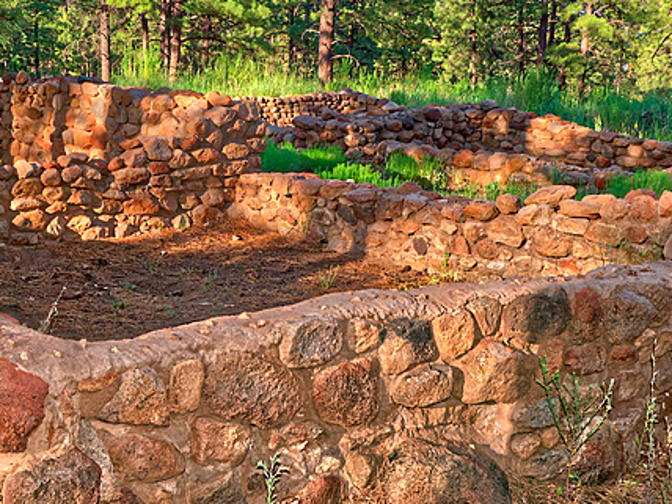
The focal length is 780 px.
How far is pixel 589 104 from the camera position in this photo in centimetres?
1474

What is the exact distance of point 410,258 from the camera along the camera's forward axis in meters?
7.29

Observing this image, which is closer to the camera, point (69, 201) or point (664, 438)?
point (664, 438)

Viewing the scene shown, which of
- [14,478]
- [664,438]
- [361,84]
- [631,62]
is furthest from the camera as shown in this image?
[631,62]

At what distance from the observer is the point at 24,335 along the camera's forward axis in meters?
2.50

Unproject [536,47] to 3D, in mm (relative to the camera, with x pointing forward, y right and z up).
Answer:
(39320, 9553, 9936)

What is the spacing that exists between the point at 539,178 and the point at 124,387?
7.14 meters

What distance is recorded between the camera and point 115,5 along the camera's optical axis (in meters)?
26.3

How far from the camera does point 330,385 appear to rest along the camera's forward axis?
9.30ft

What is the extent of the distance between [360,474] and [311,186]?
5365 millimetres

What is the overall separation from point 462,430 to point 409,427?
252 mm

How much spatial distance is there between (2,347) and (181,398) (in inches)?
23.6

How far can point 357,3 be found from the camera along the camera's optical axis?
32.0 meters

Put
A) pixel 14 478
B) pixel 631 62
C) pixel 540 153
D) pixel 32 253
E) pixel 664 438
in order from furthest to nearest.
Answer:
1. pixel 631 62
2. pixel 540 153
3. pixel 32 253
4. pixel 664 438
5. pixel 14 478

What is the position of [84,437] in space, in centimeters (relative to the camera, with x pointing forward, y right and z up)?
(242, -80, -59)

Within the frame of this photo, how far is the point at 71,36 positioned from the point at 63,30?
15.1 feet

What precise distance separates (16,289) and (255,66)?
48.7 feet

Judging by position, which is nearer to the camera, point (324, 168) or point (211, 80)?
point (324, 168)

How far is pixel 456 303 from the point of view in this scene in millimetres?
3108

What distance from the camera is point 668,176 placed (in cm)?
859

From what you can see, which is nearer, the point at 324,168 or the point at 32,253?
the point at 32,253

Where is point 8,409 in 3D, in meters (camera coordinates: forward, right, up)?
(2.28, -1.00, -0.48)

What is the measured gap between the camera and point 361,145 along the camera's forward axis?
12.1 meters
